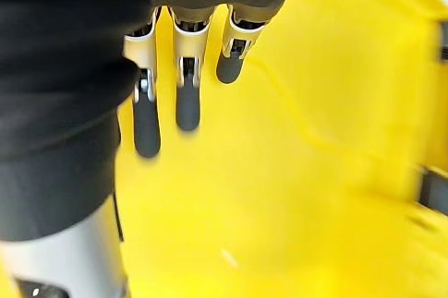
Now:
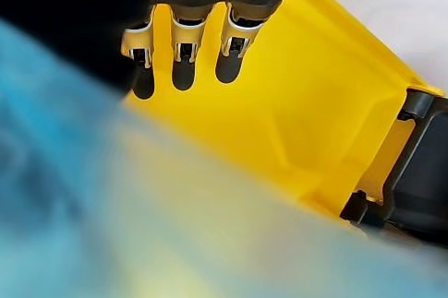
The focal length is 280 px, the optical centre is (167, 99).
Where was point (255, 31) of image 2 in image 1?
on the gripper
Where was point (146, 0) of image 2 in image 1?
on the gripper
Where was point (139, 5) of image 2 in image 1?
on the gripper
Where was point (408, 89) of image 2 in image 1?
[439, 21]
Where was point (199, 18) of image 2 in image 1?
on the gripper
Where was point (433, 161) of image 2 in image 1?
out of view
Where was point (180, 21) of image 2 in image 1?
on the gripper
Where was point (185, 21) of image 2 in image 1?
on the gripper
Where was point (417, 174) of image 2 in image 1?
out of view
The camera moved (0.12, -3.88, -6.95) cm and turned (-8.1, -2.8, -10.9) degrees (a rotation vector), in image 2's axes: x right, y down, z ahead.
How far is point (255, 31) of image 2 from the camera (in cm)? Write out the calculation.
Match in image 1: it moves with the camera, so can't triangulate
Depth by eye ≈ 11.9 cm
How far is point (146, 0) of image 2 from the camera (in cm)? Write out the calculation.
Match in image 1: it moves with the camera, so can't triangulate
Depth by eye ≈ 7.1 cm
